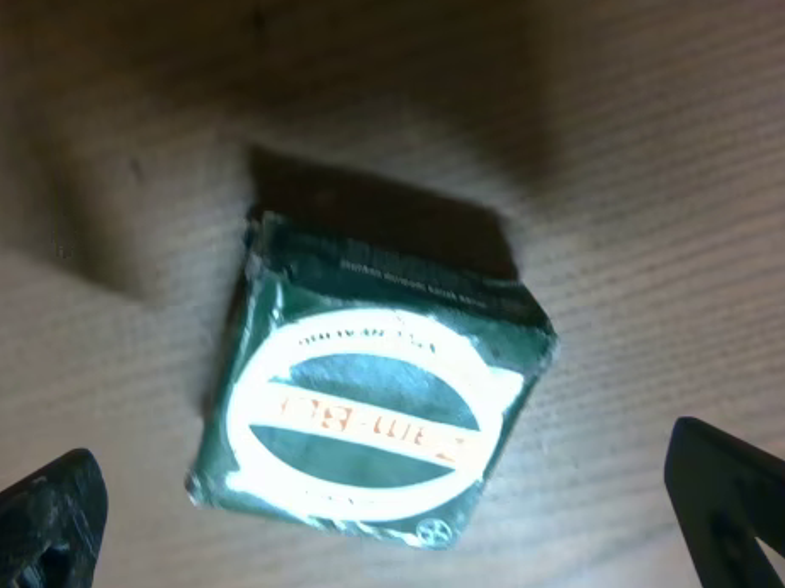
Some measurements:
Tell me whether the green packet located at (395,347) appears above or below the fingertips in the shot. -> above
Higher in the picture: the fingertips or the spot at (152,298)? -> the spot at (152,298)
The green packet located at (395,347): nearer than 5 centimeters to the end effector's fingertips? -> yes
